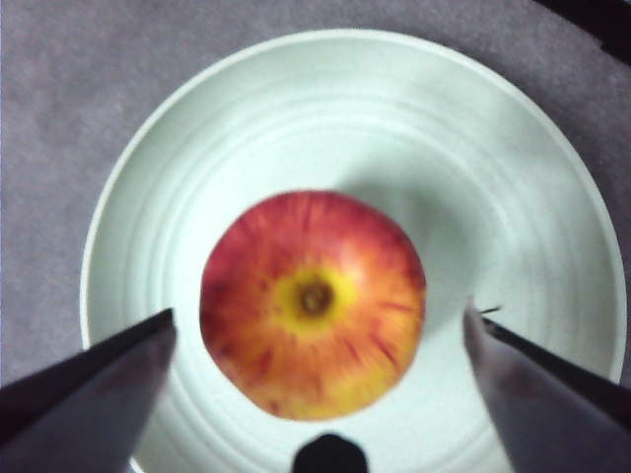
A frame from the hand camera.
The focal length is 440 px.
1. Could you work out the distance between the spot at pixel (391, 457) and the spot at pixel (118, 110), in millimeters?
about 195 millimetres
2. How far back from the lens is the spot at pixel (281, 138), in millimeters?
about 191 millimetres
3. Checking: how far is the spot at pixel (170, 57) from the spot at pixel (26, 180), in millimeters?
about 95 millimetres
4. Work out whether the spot at pixel (26, 180) or the spot at pixel (224, 387) is the more distant one.
the spot at pixel (26, 180)
